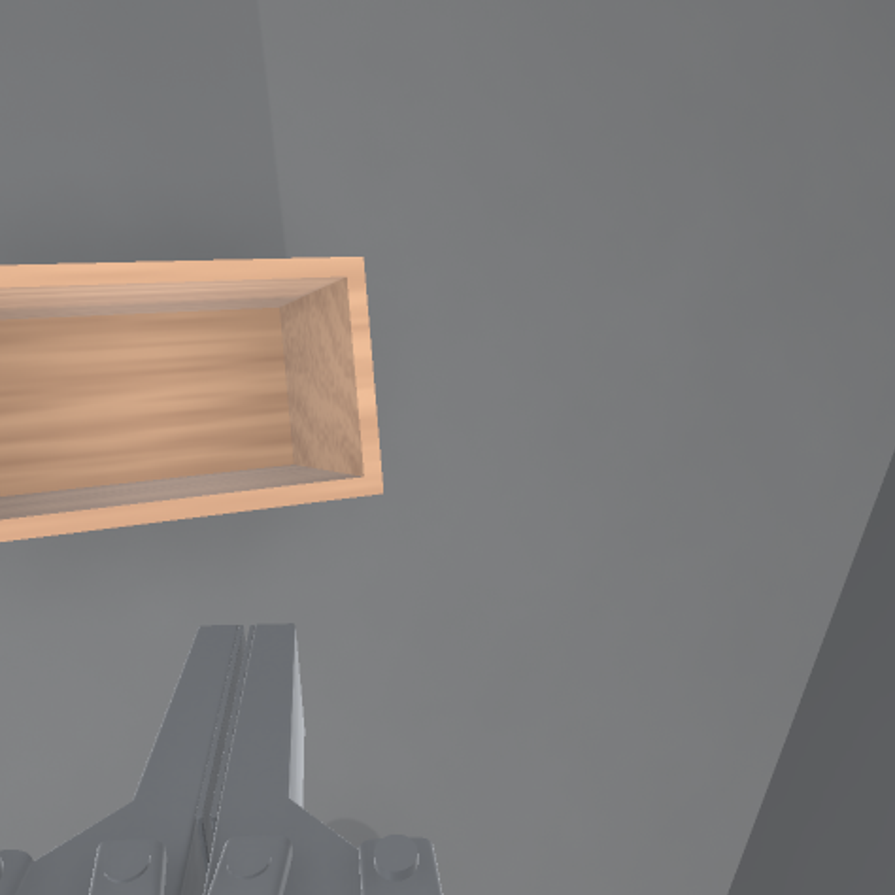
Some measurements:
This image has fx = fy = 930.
[request] Which side of the fingers is the spot at (658, 497) on, and how far over? I need it in mm. Tell me briefly.
[reply] Just about 121 mm right.
[request] how far up or down should you move the gripper, in its own frame, to line up on the spot at (437, 135)? I need it in mm. Tell me briefly.
[reply] Target offset 43 mm up.
[request] I need the approach-axis distance from the fingertips to the bin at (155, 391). I need it in mm. Tell me briefly.
[reply] 151 mm.
